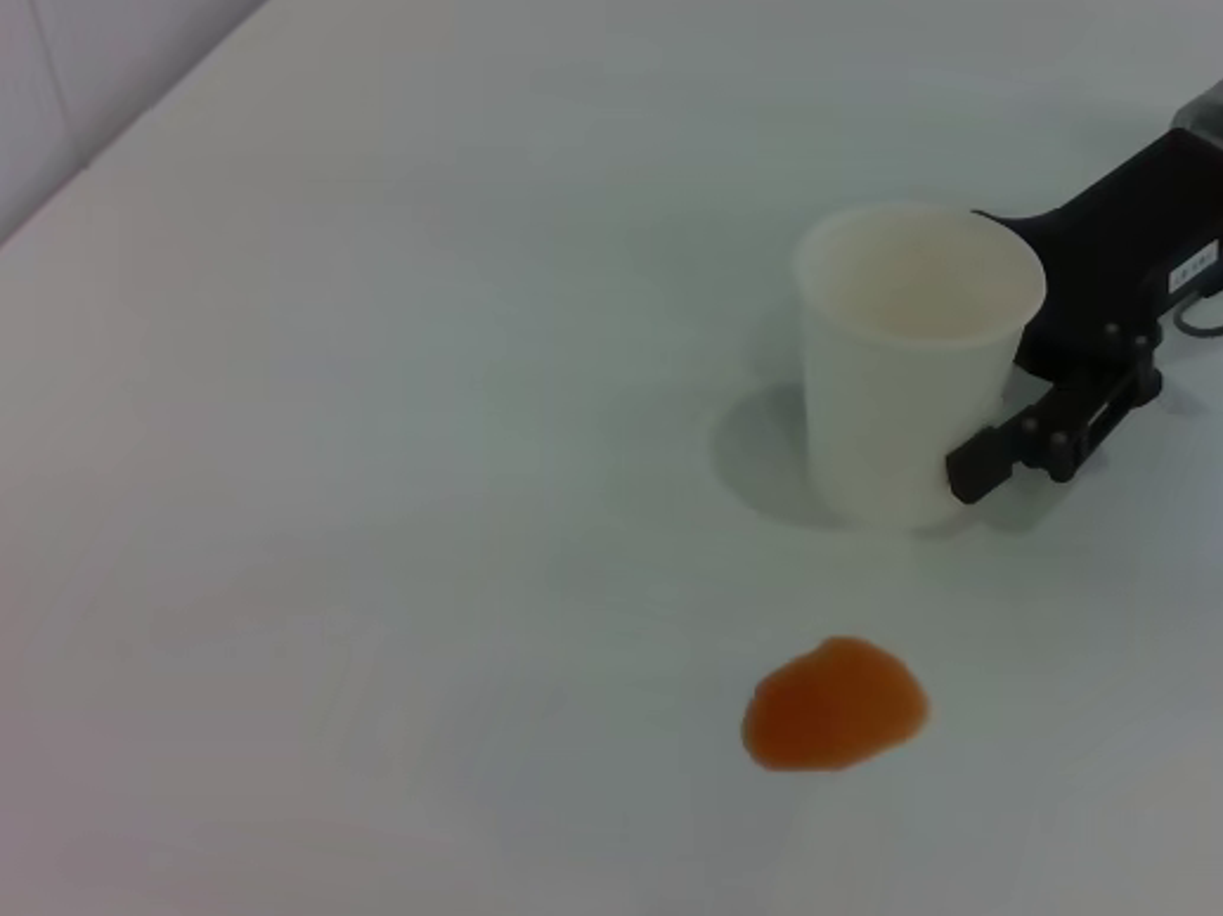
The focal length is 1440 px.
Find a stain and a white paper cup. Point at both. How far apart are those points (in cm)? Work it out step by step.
Stain: at (843, 704), depth ≈ 40.0 cm
White paper cup: at (923, 294), depth ≈ 43.3 cm
Offset in the image plane ≈ 12.1 cm
Depth offset = 43.3 - 40.0 = 3.3 cm
Distance = sqrt(offset in the image plane^2 + depth offset^2) = sqrt(12.1^2 + 3.3^2) = 12.5 cm
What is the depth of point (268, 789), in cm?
37.1
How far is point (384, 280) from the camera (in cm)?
54.1
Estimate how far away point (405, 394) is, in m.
0.492
